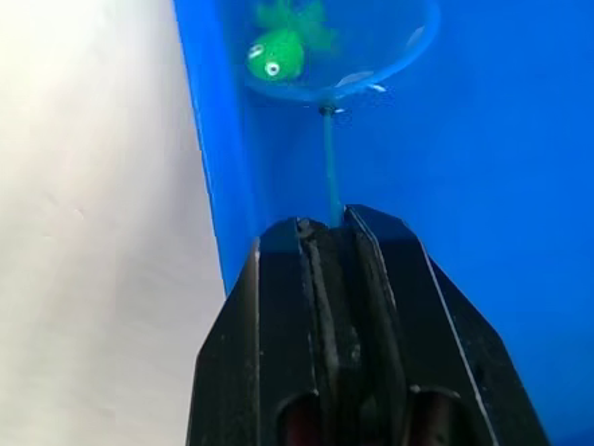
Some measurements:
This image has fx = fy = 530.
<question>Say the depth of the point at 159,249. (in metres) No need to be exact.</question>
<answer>about 0.19 metres</answer>
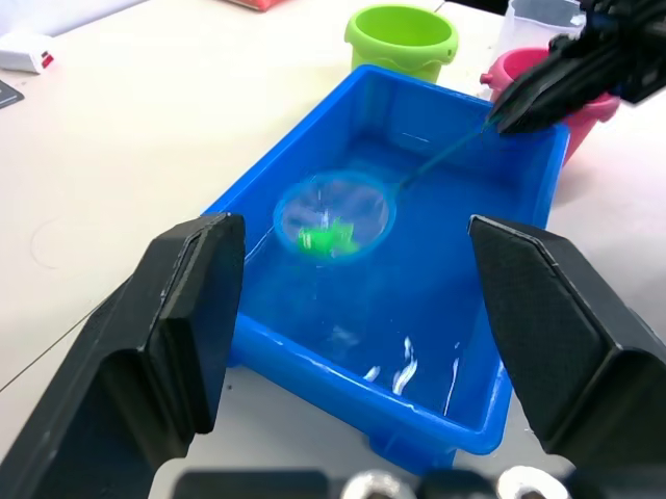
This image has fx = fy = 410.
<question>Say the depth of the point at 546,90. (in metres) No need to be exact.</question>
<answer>about 0.22 metres</answer>
